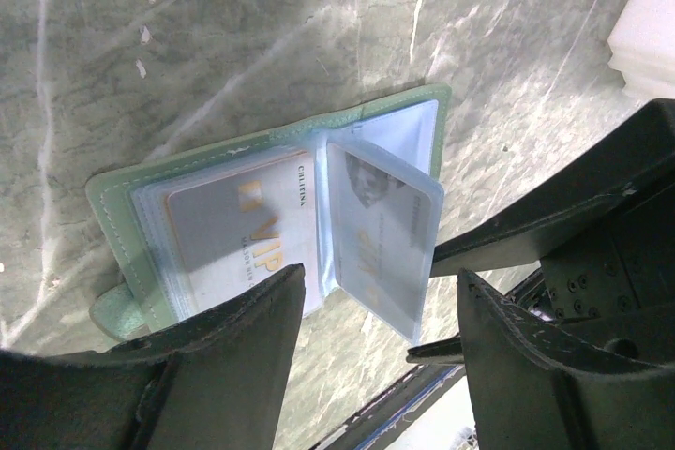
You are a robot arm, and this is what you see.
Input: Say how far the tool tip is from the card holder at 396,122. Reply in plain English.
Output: The gap from the gripper tips to the card holder at 396,122 is around 7.5 centimetres.
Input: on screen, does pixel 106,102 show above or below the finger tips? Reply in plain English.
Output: Pixel 106,102 appears above the finger tips in the photo.
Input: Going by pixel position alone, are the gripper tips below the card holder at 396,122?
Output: Yes.
